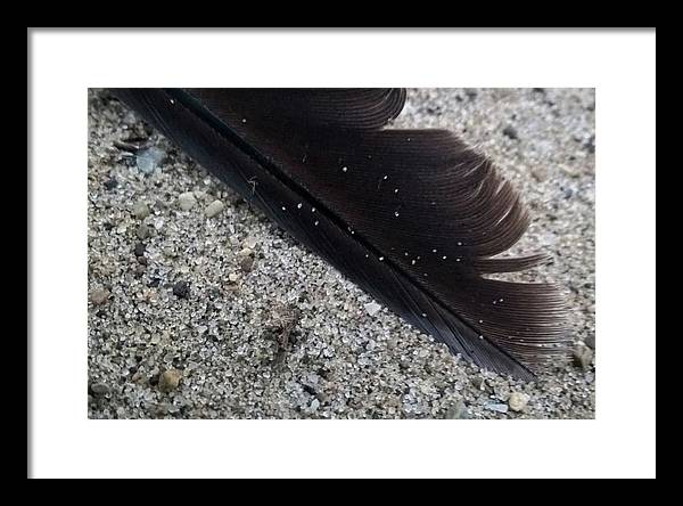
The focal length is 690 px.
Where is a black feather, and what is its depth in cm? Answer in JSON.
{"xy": [378, 209], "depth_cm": 8.8}
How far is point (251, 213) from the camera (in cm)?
9.1
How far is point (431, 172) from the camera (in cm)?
8.9
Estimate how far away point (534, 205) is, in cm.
9.3
